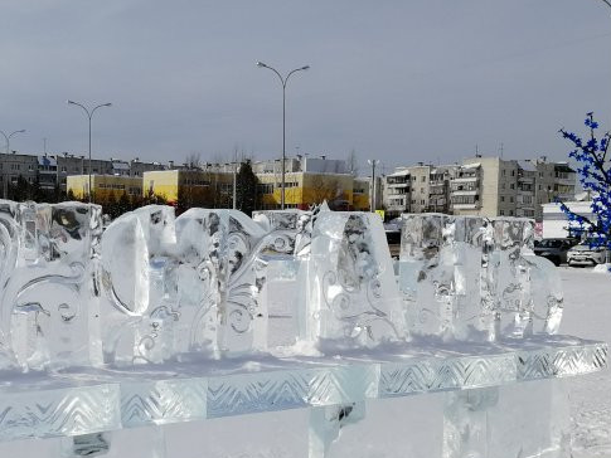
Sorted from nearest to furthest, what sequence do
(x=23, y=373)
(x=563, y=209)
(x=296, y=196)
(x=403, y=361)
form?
(x=23, y=373) < (x=403, y=361) < (x=563, y=209) < (x=296, y=196)

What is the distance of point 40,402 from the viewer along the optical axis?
3.08 m

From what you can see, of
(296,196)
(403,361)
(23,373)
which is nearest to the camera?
(23,373)

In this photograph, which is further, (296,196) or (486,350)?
(296,196)

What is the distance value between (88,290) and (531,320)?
2.84 metres

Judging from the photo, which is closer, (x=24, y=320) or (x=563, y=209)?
(x=24, y=320)

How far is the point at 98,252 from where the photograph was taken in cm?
354

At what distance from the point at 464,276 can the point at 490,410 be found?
746 mm

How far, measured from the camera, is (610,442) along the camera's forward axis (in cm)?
578

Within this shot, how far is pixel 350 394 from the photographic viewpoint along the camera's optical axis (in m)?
3.94

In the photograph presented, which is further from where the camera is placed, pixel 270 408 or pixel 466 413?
pixel 466 413

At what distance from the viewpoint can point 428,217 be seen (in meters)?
4.85

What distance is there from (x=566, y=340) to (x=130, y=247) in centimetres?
274

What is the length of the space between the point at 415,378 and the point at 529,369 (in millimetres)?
853

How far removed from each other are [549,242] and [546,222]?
11385 mm

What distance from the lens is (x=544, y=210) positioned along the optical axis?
53.5 m

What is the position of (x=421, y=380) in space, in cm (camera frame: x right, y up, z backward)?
(56, -75, -421)

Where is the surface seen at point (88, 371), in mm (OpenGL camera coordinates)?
(-893, -589, -3423)

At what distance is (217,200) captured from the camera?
61155mm

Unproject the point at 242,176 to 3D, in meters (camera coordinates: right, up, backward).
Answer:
(-4.55, 3.75, -61.27)

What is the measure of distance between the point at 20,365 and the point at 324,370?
1342mm

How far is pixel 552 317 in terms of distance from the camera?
5255mm

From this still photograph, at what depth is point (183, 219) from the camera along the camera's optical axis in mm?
3802
